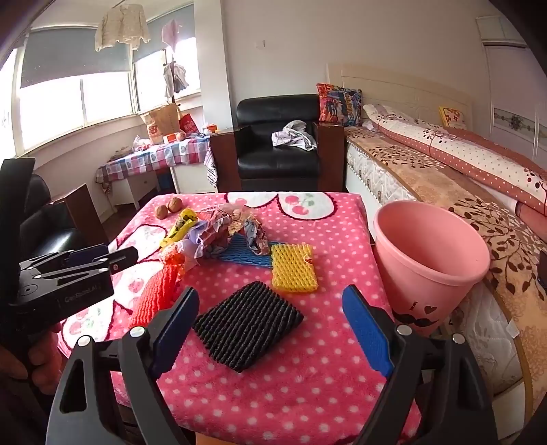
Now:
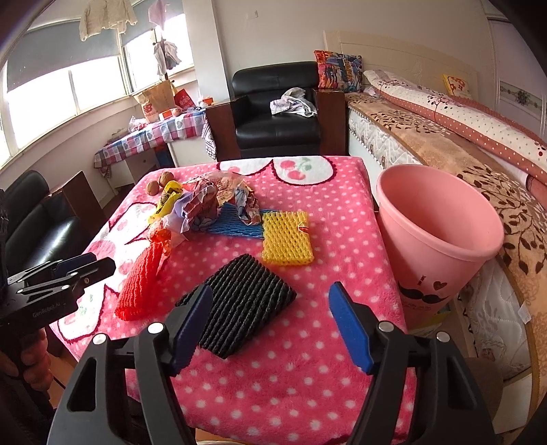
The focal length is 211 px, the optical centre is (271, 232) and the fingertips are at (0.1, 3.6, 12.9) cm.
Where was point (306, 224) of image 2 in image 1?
[311, 256]
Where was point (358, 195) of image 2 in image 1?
[356, 230]
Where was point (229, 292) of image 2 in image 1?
[244, 313]
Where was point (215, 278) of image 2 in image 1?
[230, 301]
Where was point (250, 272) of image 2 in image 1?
[262, 297]
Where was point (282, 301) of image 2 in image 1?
[292, 323]
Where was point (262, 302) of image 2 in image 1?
[274, 323]
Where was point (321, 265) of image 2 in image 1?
[324, 293]
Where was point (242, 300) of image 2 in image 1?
[255, 321]
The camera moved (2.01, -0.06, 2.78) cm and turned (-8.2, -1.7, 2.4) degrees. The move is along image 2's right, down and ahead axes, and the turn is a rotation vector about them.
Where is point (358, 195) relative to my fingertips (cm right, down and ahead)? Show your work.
Same point in image 1: (356, 230)
Lens distortion: small
Corrected for the turn = (356, 230) rotated by (8.2, 1.7, -2.4) degrees = (364, 196)
Disparity in x = 364 - 358 = 6 px, too small to triangulate
Depth: about 29.5 cm
Right of the camera: about 13.0 cm
Down from the camera: about -5.5 cm
From the fingertips = (right, down, depth) - fingertips = (13.0, -5.5, 29.5) - (0.1, 3.6, 12.9) = (12.9, -9.1, 16.6) cm
Between the fingers? no
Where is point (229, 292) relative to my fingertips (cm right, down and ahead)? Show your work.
Same point in image 1: (244, 313)
Lens distortion: small
Corrected for the turn = (244, 313) rotated by (8.2, 1.7, -2.4) degrees = (254, 281)
Disparity in x = 254 - 229 = 25 px
Pixels from centre = 254 - 271 = -17 px
Depth = (focal length * move right - pixels from centre * move ahead) / disparity = (211 * 2.01 - (-17) * 2.78) / 25 = (424.11 - (-47.26)) / 25 = 471.37 / 25 = 18.9 cm
Right of the camera: about -3.9 cm
Down from the camera: about 5.5 cm
From the fingertips = (right, down, depth) - fingertips = (-3.9, 5.5, 18.9) - (0.1, 3.6, 12.9) = (-4.0, 1.9, 6.0) cm
Between the fingers? no
